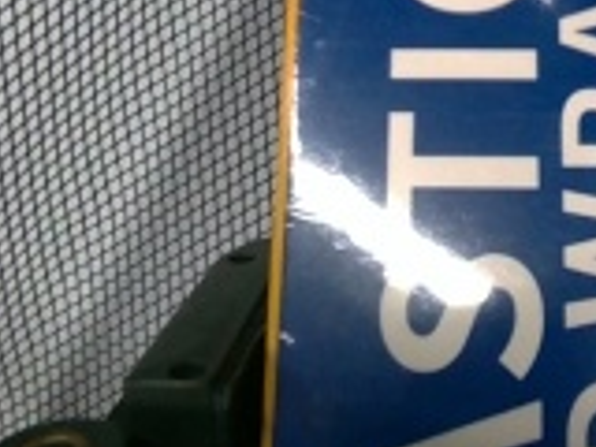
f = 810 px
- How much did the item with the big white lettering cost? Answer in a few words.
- Can't tell from the photo.
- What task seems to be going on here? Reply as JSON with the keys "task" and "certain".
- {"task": "handling or reaching for a packaged item", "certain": false}
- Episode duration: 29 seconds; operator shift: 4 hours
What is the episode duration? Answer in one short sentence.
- The episode duration is 29 seconds.
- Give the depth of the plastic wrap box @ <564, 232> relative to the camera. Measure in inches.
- 2.4 inches
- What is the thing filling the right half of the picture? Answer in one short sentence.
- It is a shiny blue package with large white letters on it.
